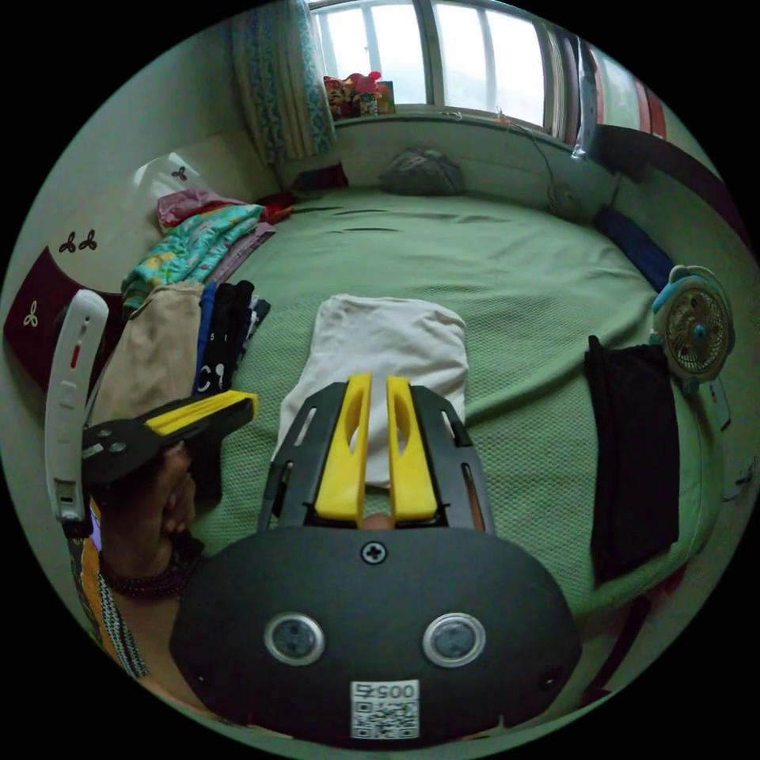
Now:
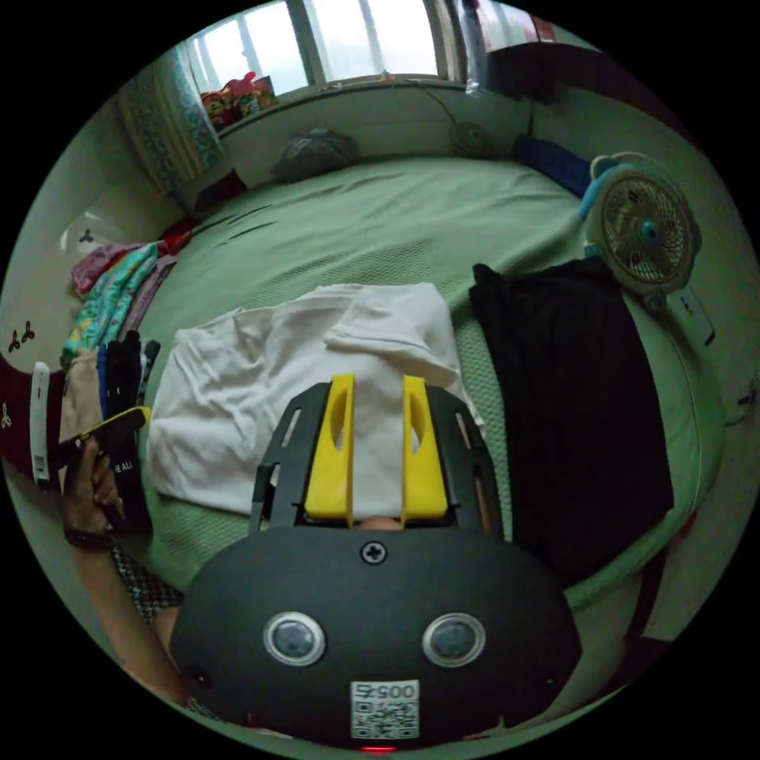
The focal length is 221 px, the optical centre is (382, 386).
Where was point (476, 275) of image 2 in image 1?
[590, 344]
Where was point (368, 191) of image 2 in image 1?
[481, 229]
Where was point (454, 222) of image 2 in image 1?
[562, 287]
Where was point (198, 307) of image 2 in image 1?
[321, 286]
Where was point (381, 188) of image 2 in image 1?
[492, 229]
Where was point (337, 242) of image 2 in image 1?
[472, 274]
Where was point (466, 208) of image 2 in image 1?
[567, 275]
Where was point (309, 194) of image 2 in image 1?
[423, 213]
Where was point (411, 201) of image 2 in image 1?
[523, 253]
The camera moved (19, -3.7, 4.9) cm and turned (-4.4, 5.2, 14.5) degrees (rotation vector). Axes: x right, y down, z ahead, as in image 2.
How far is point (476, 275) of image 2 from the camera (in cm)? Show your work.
In image 1: (590, 344)
Lens distortion: too large to triangulate
Depth ≈ 26.6 cm
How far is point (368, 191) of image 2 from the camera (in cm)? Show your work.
In image 1: (481, 229)
Lens distortion: too large to triangulate
Depth ≈ 56.7 cm
